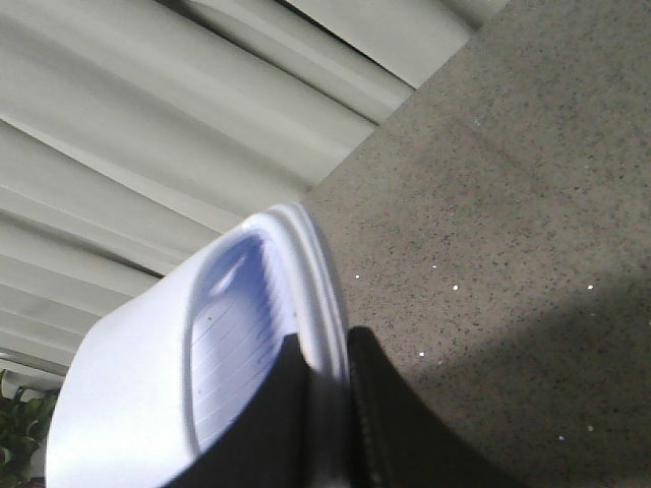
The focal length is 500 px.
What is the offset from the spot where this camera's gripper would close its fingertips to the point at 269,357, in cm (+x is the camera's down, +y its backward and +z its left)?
(1.0, -4.9, 2.1)

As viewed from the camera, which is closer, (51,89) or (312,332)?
(312,332)

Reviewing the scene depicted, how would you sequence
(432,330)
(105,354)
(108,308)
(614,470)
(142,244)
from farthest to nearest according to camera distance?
1. (108,308)
2. (142,244)
3. (432,330)
4. (614,470)
5. (105,354)

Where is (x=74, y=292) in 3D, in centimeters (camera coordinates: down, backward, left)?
(12.7, -108.2, 54.9)

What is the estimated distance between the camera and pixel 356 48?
1.909 ft

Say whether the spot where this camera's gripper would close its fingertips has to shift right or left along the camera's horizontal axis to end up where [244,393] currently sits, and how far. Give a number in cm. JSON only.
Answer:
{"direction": "left", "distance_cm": 2.9}

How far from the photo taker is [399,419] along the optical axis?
0.250 ft

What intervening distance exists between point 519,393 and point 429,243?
0.573 feet

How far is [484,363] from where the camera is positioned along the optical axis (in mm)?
354

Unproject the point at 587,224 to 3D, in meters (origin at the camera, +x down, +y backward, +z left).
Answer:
(-0.006, -0.331, -0.170)

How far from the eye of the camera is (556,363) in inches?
12.12

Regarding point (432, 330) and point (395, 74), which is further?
point (395, 74)

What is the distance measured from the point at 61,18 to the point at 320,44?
0.315 m

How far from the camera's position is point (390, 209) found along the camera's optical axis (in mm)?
553

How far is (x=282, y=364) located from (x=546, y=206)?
32.0cm

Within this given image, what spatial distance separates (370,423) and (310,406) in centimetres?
1.4

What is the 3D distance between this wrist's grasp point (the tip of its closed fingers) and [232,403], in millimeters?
68

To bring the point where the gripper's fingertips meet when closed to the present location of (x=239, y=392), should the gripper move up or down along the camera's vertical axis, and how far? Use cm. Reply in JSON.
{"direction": "down", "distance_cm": 2.3}

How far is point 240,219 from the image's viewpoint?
84.2 cm

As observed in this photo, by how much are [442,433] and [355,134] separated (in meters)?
0.635

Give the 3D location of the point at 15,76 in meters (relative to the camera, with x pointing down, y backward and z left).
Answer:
(-0.204, -0.653, 0.409)

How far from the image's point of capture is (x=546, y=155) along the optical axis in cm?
38.7

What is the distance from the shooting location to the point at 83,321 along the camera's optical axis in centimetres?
118.8

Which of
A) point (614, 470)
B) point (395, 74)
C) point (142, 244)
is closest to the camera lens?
point (614, 470)

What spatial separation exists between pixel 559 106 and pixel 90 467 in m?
0.394

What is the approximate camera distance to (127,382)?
0.484 feet
